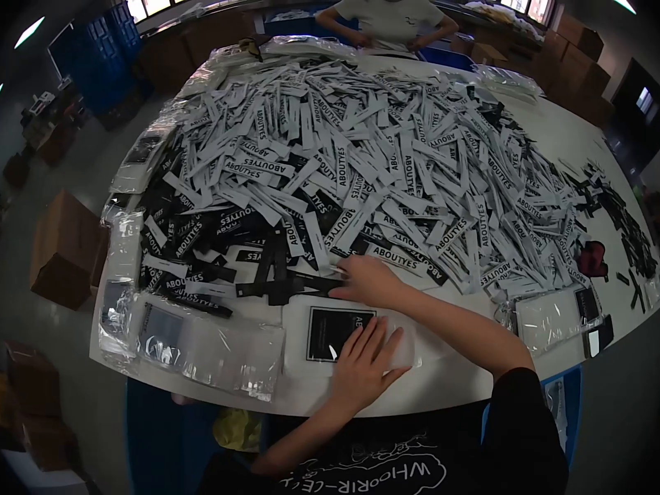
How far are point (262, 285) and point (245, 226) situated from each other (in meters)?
0.117

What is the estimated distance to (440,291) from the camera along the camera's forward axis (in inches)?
16.91

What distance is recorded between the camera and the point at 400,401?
340 millimetres

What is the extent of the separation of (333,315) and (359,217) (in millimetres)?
180

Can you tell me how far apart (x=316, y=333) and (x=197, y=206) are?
0.334 m

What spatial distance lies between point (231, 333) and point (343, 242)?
24.8cm

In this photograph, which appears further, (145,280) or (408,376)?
(145,280)

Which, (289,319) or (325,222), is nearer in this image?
(289,319)

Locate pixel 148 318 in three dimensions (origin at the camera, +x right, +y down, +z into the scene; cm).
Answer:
(-32.6, 12.8, 35.5)

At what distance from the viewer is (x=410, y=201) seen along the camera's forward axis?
443 mm

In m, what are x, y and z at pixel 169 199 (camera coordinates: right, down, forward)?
(-0.341, -0.101, 0.453)

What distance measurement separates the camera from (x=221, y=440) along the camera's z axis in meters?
0.577

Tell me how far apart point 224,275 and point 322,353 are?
0.221 m

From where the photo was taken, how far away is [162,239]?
422mm

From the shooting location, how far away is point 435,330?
30.5 centimetres

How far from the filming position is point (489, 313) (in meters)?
0.403

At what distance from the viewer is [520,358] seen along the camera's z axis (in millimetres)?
240

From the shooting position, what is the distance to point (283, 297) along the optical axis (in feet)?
1.343

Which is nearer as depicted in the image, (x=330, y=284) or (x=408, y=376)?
(x=408, y=376)

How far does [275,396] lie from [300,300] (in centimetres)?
16.7

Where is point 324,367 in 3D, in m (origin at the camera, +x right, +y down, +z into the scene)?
(-0.009, 0.182, 0.355)
